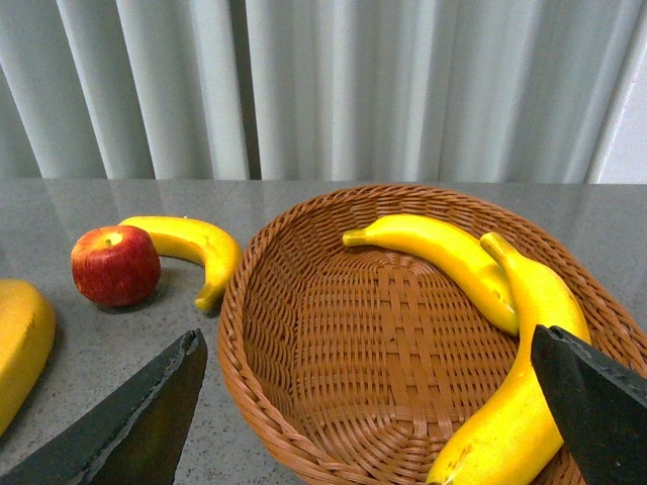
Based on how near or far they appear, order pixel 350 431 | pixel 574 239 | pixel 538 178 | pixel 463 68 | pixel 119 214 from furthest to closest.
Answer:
1. pixel 538 178
2. pixel 463 68
3. pixel 119 214
4. pixel 574 239
5. pixel 350 431

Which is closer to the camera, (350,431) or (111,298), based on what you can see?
(350,431)

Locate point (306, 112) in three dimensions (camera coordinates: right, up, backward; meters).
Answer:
(-0.027, 0.209, -0.622)

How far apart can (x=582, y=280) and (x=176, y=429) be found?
292 mm

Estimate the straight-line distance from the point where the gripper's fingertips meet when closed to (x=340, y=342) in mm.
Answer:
210

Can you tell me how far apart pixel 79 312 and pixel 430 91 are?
515 millimetres

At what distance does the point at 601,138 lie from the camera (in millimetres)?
597

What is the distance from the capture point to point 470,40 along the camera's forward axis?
55.6cm

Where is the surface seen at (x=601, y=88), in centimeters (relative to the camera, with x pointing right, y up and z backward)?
(38.8, 22.4, -55.9)

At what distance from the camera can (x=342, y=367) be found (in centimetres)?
28.3

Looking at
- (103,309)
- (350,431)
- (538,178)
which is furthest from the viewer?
(538,178)

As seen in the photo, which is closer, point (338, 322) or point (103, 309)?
point (338, 322)

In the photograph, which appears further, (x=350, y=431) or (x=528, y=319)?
(x=528, y=319)

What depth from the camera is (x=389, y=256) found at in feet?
1.340

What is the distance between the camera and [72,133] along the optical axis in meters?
0.646

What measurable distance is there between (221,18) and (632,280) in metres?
0.574

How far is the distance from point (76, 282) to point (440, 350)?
0.302 m

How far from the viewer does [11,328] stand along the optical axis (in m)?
0.281

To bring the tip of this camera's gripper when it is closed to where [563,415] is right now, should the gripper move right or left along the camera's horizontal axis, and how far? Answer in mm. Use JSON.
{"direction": "right", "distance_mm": 45}

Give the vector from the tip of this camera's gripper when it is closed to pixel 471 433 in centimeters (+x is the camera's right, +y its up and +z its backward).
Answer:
(6.2, -6.6, -8.9)

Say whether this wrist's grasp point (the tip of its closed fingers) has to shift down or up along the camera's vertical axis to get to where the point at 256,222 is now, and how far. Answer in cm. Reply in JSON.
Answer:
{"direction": "up", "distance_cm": 5.4}

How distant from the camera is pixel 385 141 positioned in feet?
2.105

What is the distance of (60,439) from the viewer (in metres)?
0.064

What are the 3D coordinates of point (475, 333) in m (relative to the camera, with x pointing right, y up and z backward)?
(0.118, -0.067, -0.312)

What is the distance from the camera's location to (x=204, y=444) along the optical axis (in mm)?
246

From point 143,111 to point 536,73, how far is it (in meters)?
0.576

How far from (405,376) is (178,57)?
0.557 metres
